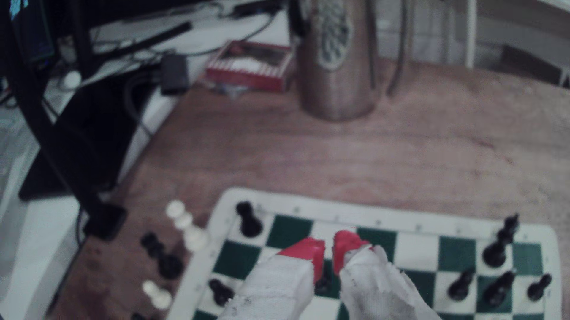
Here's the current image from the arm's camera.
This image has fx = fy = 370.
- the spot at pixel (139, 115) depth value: 488 mm
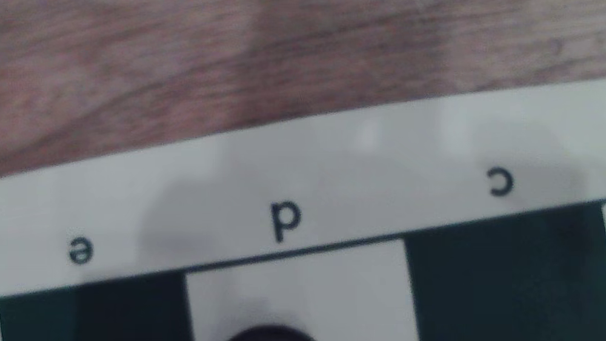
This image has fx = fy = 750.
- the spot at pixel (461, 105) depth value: 129 mm
